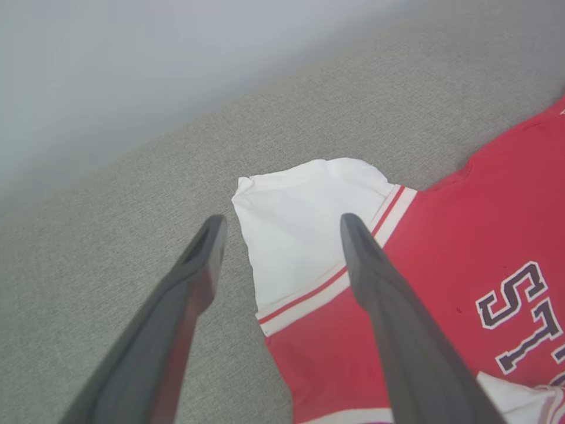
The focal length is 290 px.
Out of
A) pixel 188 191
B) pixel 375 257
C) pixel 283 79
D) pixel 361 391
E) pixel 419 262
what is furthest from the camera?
pixel 283 79

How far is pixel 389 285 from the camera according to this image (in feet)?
0.234

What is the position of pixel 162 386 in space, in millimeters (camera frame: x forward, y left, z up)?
(62, 25, -37)

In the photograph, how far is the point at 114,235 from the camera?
0.888ft

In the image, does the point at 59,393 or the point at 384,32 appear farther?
the point at 384,32

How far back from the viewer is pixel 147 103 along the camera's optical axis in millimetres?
413

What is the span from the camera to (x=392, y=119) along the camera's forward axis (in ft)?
0.967

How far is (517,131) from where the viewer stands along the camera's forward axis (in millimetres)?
272

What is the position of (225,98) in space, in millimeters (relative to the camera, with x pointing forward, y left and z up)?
(474, 94, 189)

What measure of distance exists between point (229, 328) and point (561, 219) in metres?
0.302

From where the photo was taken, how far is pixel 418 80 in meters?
0.316

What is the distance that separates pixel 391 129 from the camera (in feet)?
0.949

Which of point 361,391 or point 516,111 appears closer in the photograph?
point 361,391

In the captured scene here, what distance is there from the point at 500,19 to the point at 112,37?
500 millimetres

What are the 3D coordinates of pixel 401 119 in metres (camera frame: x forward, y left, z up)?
(0.294, -0.126, 0.097)

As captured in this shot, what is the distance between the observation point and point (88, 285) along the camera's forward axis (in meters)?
0.251

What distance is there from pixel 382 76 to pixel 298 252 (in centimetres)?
23.5

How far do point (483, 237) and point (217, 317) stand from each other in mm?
231

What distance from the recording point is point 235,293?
0.235m

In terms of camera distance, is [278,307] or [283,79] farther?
[283,79]

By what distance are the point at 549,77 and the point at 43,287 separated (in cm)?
57.2

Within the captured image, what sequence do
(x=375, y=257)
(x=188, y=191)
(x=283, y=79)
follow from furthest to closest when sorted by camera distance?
1. (x=283, y=79)
2. (x=188, y=191)
3. (x=375, y=257)

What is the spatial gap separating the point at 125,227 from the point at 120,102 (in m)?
0.216
